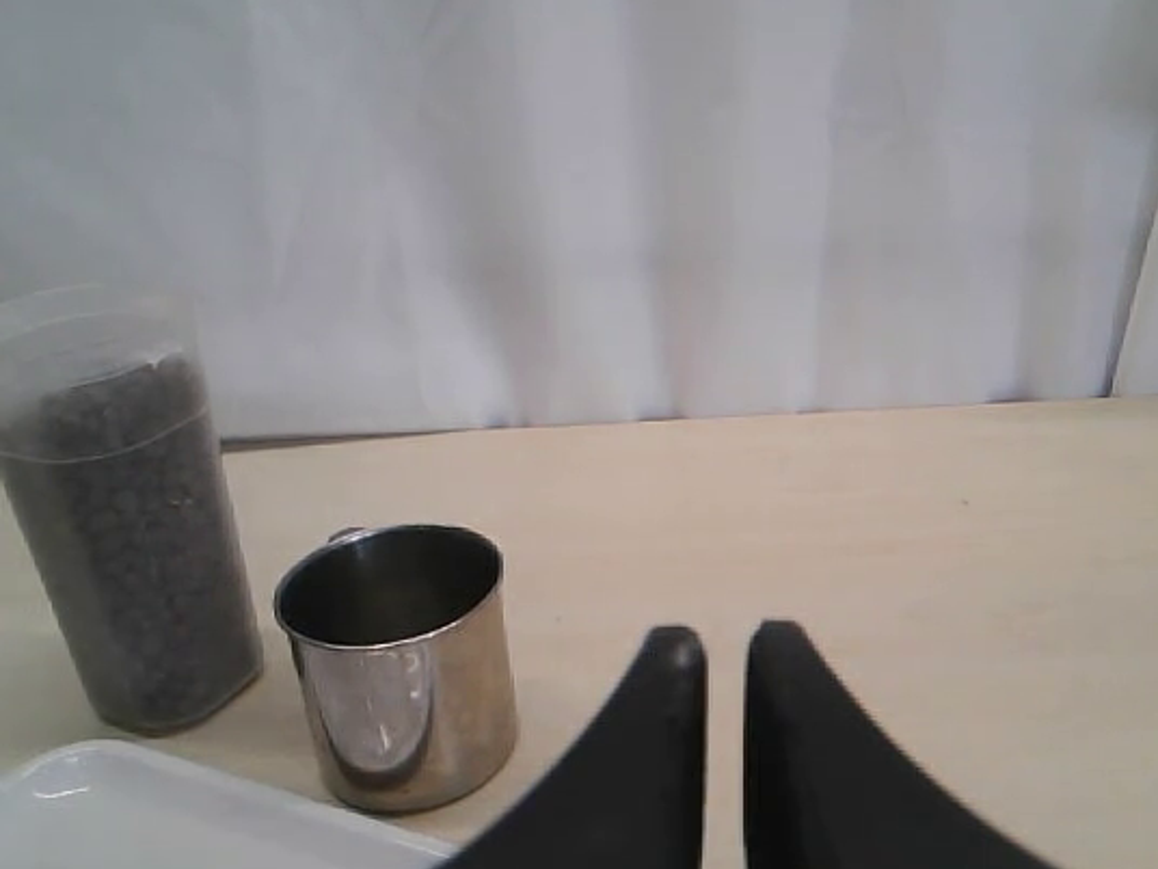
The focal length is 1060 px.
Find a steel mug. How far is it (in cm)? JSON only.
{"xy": [392, 615], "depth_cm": 44.2}
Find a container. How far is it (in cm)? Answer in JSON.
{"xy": [109, 437], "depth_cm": 38.9}
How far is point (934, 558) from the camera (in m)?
0.563
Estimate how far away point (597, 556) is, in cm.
56.8
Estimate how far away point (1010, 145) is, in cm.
65.9
